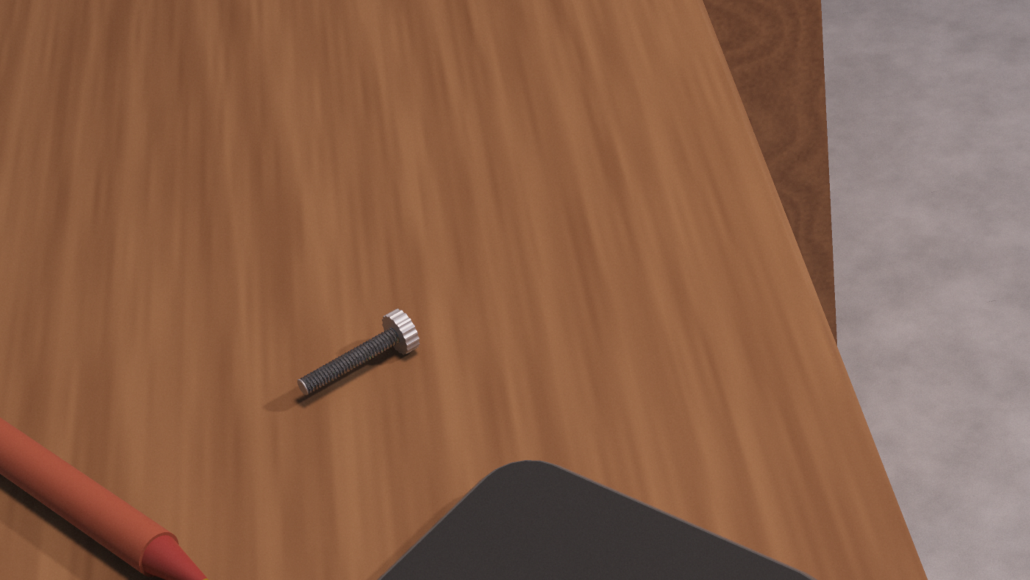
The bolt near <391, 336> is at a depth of forty-four centimetres.
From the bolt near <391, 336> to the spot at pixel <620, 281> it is five centimetres.
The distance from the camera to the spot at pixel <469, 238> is forty-seven centimetres.
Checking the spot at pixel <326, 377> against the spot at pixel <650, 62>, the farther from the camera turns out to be the spot at pixel <650, 62>.
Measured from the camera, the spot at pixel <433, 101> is fifty-two centimetres away.
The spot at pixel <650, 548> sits thirty-eight centimetres from the camera.
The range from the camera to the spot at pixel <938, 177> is one hundred seventy-one centimetres.
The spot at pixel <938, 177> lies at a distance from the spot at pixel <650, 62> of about one hundred twenty-three centimetres.
